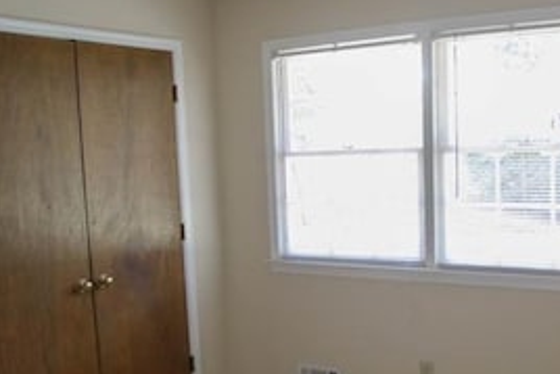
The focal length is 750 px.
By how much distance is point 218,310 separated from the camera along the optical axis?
4.77m

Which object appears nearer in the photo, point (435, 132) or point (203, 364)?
point (435, 132)

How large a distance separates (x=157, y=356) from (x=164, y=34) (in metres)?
1.79

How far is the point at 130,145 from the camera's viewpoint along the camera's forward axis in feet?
14.0

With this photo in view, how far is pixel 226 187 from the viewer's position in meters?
4.79

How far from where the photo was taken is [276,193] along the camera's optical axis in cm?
456

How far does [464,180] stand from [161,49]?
6.05 feet

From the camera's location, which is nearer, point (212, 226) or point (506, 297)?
point (506, 297)

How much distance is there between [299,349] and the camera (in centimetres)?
450

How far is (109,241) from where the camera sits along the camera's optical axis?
4.15 m

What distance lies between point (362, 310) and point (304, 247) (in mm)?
534

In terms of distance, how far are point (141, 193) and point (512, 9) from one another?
2183 mm

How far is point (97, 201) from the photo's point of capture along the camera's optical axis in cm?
409

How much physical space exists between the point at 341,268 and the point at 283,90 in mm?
1092

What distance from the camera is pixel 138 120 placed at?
14.1ft

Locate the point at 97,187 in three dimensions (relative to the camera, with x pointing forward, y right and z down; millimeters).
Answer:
(4090, -902, 13)

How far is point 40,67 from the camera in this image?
386 cm

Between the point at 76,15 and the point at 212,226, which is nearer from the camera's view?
the point at 76,15

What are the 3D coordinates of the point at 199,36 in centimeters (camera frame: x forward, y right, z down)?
(469, -44, -87)

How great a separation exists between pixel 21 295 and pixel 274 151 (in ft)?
5.17

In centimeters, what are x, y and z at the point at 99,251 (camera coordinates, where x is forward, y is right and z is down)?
(409, -90, 34)
